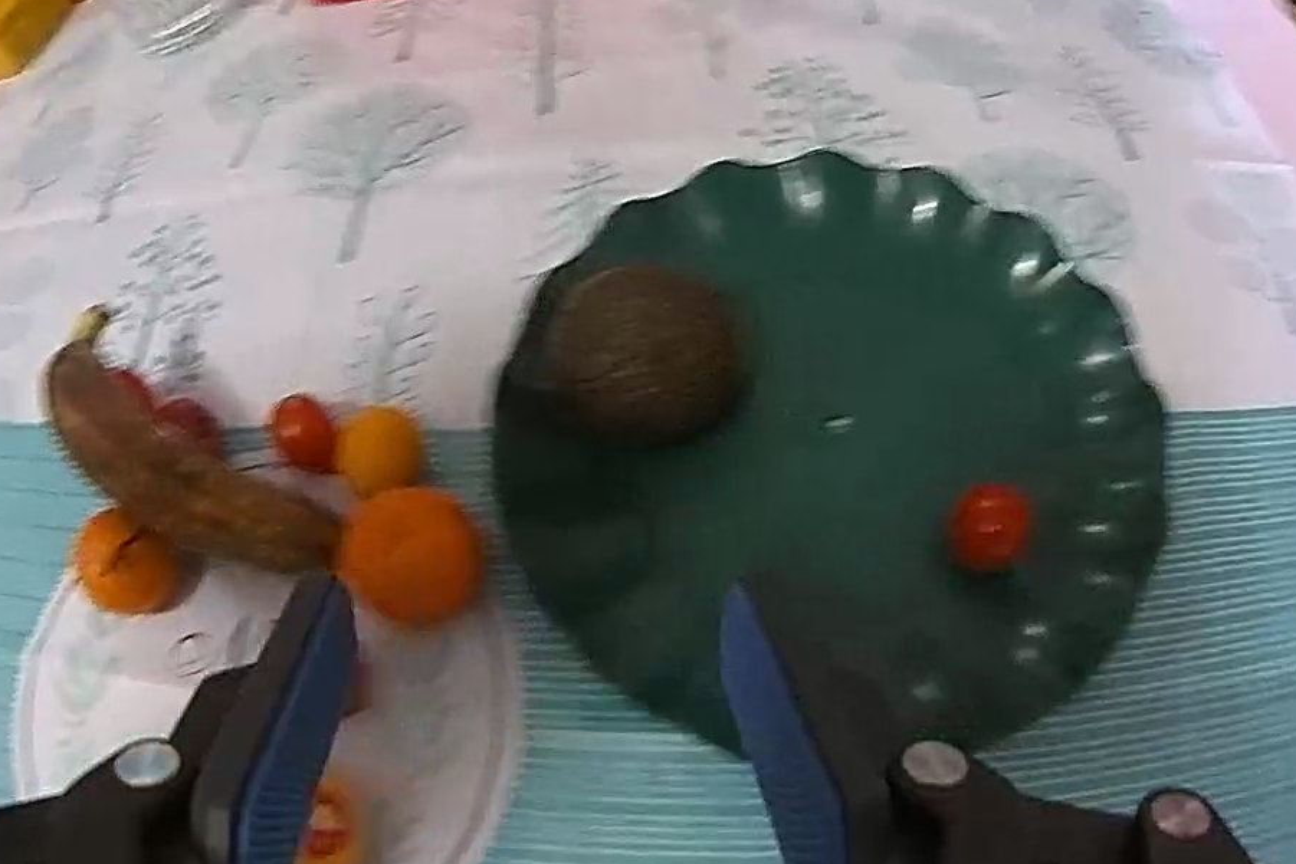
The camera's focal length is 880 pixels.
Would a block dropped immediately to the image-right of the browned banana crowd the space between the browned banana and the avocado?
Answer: yes
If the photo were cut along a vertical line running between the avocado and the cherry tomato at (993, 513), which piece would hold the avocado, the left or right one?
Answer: left
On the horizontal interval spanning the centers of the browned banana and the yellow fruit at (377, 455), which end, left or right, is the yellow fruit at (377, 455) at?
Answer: right
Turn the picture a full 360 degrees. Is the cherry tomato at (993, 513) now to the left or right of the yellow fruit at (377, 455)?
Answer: right
